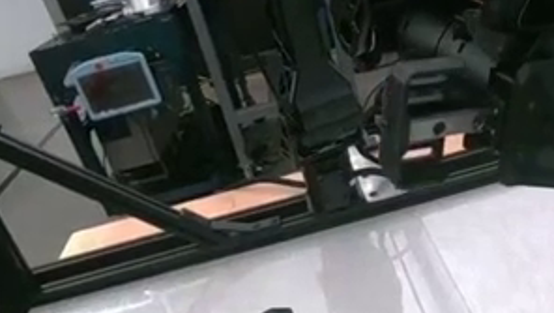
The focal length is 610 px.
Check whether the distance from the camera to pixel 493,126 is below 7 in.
No.
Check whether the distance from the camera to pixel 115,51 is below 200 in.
Yes.
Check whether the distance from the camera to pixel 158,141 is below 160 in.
Yes.
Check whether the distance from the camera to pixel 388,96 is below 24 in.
Yes.
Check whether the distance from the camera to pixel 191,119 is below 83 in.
No.
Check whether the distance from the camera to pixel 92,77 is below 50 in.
No.
